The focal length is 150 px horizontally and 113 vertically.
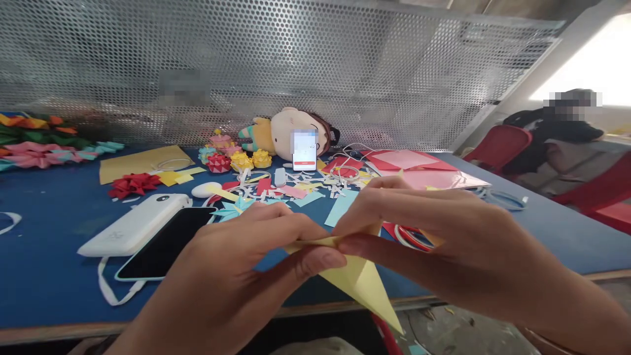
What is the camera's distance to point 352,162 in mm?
541

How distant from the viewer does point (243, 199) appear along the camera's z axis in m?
0.349

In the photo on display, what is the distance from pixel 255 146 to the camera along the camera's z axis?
540mm

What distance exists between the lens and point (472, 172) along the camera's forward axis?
53.8 centimetres

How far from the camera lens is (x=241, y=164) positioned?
17.52 inches

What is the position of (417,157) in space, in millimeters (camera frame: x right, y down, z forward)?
(418, -110, 623)

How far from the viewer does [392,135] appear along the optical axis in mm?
643

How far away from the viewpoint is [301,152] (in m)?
0.470

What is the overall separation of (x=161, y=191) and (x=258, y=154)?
0.850ft

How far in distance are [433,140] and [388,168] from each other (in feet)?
1.150

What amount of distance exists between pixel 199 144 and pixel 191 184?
13.56 inches

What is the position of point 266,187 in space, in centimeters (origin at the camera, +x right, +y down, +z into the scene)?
(-12.2, 3.2, 40.1)

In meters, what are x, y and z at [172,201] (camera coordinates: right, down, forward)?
(-0.290, 0.064, 0.317)

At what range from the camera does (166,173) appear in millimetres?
436

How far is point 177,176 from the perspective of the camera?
426mm

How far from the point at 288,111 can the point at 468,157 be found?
2.573m
